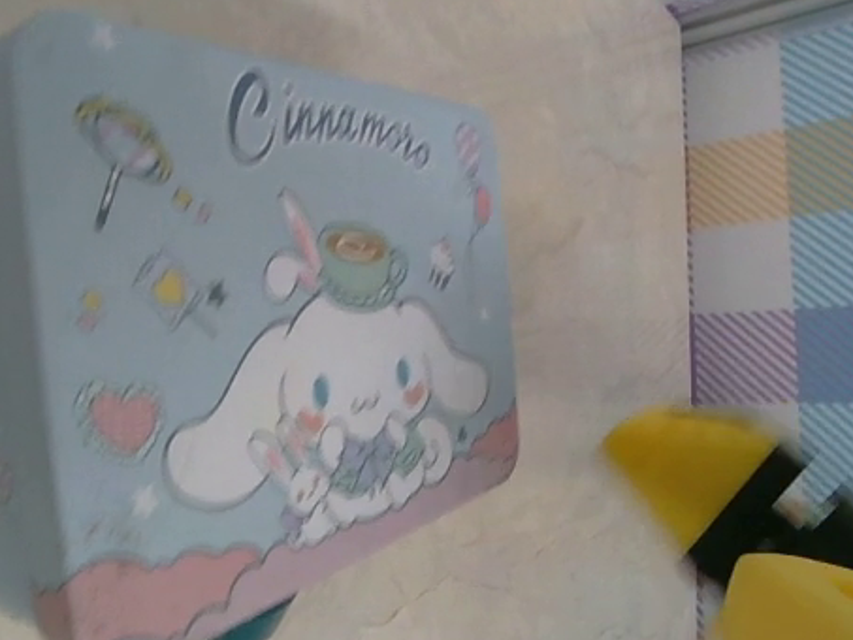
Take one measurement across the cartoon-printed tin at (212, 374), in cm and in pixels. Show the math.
Physical span ≈ 12.8 cm
Opposite edges: (176, 37), (239, 621)
Span in the image = √((239 − 176)² + (621 − 37)²) = 587 px
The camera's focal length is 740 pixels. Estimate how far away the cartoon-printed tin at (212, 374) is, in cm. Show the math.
Depth = focal length × physical span / span in the image = 740 × 12.8 / 587 = 16.1 cm
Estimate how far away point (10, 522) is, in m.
0.15
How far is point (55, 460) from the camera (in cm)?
13.2
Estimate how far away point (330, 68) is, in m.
0.31
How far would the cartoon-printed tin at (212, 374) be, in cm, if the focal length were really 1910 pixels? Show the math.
Depth = focal length × physical span / span in the image = 1910 × 12.8 / 587 = 41.6 cm
